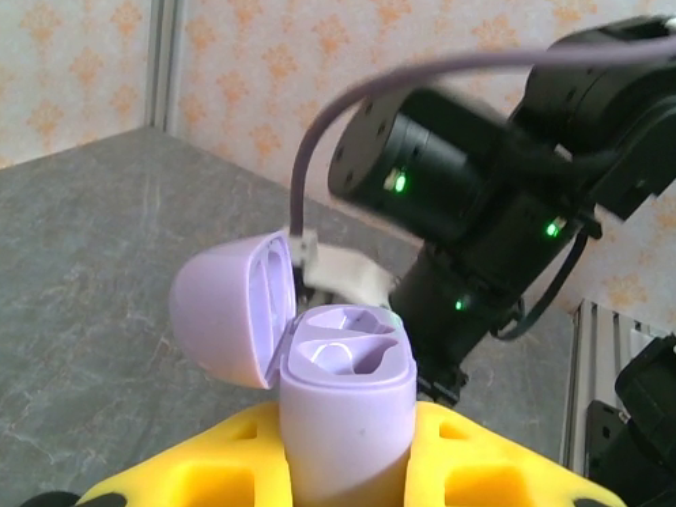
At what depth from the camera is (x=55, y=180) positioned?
662mm

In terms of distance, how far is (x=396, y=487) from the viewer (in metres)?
0.075

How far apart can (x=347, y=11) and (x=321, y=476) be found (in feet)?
2.402

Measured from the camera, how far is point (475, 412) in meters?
0.508

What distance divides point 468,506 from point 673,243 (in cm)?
71.5

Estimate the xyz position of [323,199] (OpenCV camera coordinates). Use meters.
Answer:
(-0.023, -0.085, 0.837)

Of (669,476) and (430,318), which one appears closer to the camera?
(430,318)

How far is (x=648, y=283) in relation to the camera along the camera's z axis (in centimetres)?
69.4

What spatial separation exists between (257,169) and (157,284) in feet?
1.221

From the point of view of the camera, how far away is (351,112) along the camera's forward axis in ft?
2.494

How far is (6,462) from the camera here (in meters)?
0.360

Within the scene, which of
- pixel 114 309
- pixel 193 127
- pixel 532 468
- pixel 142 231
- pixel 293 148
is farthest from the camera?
pixel 193 127

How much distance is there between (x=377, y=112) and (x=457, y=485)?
196mm

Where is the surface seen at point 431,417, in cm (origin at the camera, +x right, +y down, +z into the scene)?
(1.4, 2.5, 8.2)

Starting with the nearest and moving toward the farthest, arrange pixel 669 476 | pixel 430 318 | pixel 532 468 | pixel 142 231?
pixel 532 468 < pixel 430 318 < pixel 669 476 < pixel 142 231

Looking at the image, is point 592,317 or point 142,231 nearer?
point 142,231

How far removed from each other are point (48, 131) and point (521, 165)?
695 millimetres

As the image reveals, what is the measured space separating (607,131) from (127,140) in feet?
2.397

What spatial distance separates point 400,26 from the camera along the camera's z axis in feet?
2.268

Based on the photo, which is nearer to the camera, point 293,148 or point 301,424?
point 301,424

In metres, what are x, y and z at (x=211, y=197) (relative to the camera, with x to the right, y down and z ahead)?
(-0.170, -0.075, 0.718)

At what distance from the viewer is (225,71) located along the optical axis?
826mm

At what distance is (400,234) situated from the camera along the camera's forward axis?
2.558 ft
